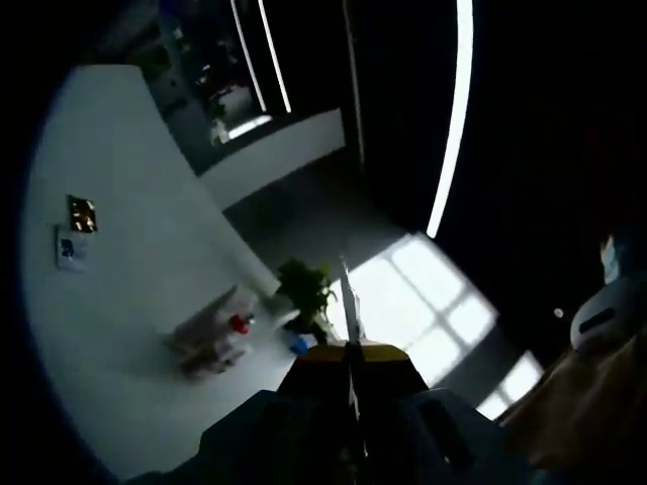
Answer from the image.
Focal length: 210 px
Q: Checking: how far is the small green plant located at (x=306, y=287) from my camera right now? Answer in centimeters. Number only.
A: 110.2
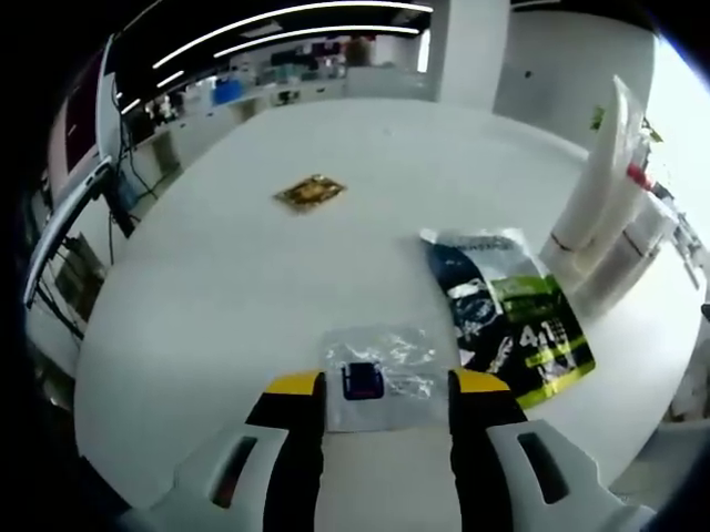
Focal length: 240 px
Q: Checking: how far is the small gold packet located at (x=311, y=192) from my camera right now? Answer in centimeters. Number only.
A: 24.6
